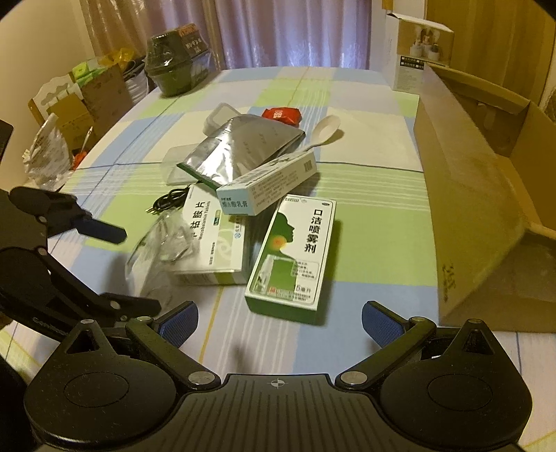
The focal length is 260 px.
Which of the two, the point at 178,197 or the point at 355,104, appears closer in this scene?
the point at 178,197

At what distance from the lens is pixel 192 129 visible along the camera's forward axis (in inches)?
16.90

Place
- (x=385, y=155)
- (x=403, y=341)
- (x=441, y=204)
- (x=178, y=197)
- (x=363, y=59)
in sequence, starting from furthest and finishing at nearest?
(x=363, y=59)
(x=385, y=155)
(x=178, y=197)
(x=441, y=204)
(x=403, y=341)

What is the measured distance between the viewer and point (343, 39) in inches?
43.26

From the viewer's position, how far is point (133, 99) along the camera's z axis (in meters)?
1.214

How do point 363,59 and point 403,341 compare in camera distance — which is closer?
point 403,341

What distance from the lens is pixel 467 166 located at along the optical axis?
0.161m

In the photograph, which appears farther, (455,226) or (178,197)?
(178,197)

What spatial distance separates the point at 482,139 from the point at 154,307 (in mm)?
274

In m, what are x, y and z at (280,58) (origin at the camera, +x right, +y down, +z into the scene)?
(0.023, -1.086, 1.285)

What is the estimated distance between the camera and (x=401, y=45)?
0.388 meters

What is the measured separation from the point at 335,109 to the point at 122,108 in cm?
126.7

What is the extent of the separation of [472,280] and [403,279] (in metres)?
0.082

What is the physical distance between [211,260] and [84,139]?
4.037 feet

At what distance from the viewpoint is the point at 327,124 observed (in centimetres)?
36.9

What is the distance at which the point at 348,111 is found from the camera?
0.419 metres

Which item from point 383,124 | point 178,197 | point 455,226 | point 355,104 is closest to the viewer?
point 455,226

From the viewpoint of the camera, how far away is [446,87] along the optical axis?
0.638 ft

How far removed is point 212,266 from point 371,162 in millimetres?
247

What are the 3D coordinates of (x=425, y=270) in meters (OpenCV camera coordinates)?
(0.144, 0.028, 0.224)

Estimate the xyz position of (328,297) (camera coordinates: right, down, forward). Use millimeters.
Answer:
(45, 48, 220)

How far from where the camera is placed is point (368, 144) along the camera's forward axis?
0.353m

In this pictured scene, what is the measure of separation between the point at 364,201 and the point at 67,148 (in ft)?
4.172
